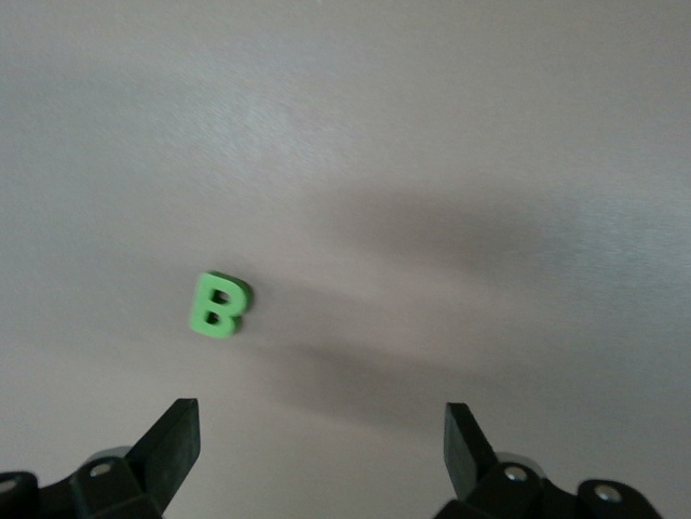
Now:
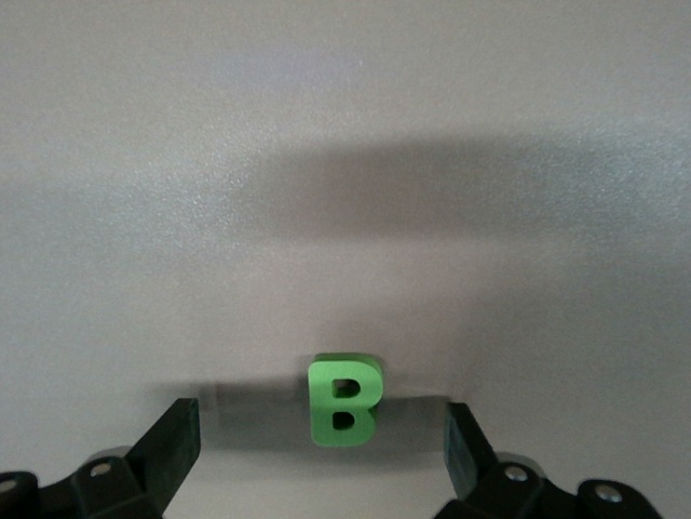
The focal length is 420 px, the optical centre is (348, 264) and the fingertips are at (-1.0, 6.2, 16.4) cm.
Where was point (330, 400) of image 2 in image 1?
[207, 301]
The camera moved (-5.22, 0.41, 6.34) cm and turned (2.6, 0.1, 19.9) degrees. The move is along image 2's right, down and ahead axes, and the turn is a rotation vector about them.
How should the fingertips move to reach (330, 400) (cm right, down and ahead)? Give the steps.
In image 1: (207, 301)
Lens distortion: small
Without the rotation = (207, 301) rotated by (-2.6, -0.1, -19.9) degrees = (230, 366)
Disparity in x = 230 - 330 = -100 px
Pixels from centre = 230 - 348 = -118 px
Depth = (focal length · move right - pixels from centre · move ahead) / disparity = (420 · (-5.22) - (-118) · 6.34) / (-100) = (-2192.4 - (-748.12)) / (-100) = -1444.28 / (-100) = 14.4 cm
Right of the camera = (x - centre x) · depth / focal length = (330 - 348) · 14.4 / 420 = -0.6 cm
Down from the camera = (y - centre y) · depth / focal length = (400 - 264) · 14.4 / 420 = 4.7 cm
Offset = (right, down, depth) - fingertips = (-0.6, 4.7, 14.4) - (-1.0, 6.2, 16.4) = (0.4, -1.5, -2.0) cm
Would the fingertips close on that exact spot? maybe
